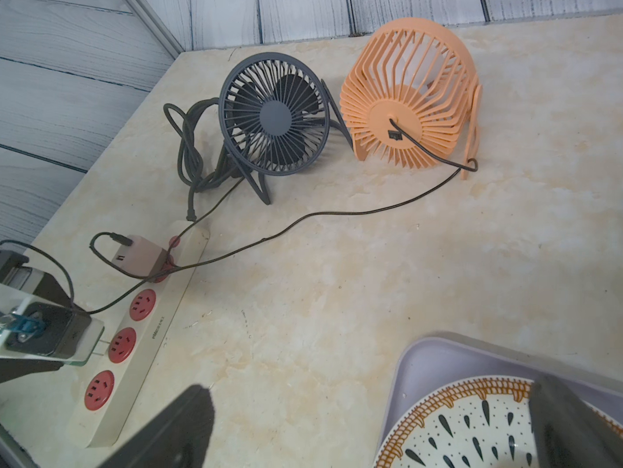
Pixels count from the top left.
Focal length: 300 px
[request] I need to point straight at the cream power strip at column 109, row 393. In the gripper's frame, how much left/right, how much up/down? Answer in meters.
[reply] left: 0.269 m / down: 0.211 m
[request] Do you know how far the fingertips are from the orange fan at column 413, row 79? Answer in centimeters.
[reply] approximately 26.8 cm
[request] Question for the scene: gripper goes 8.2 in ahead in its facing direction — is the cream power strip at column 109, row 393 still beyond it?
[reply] no
